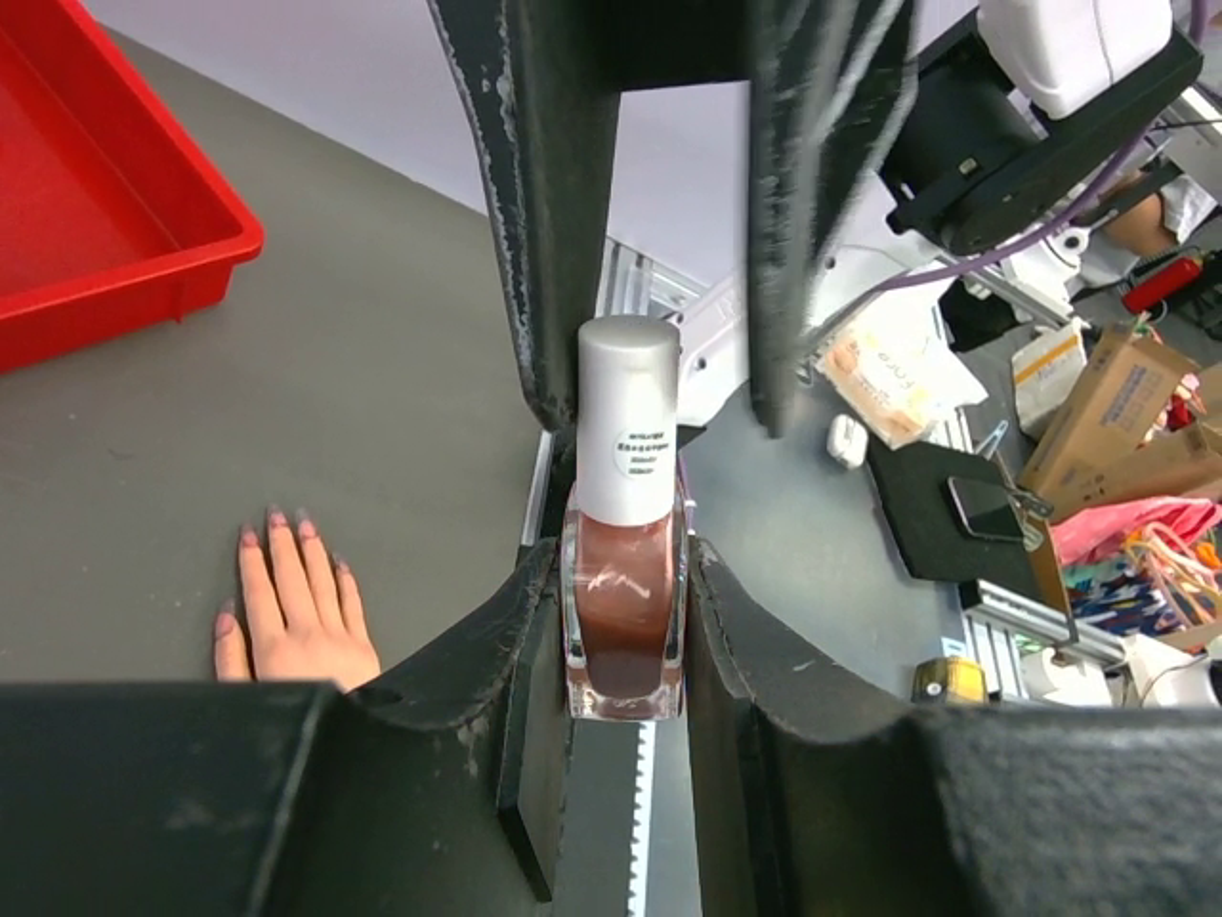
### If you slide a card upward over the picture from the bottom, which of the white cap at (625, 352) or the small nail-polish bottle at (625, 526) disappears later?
the white cap

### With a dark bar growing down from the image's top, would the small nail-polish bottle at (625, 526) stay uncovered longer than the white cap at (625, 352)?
yes

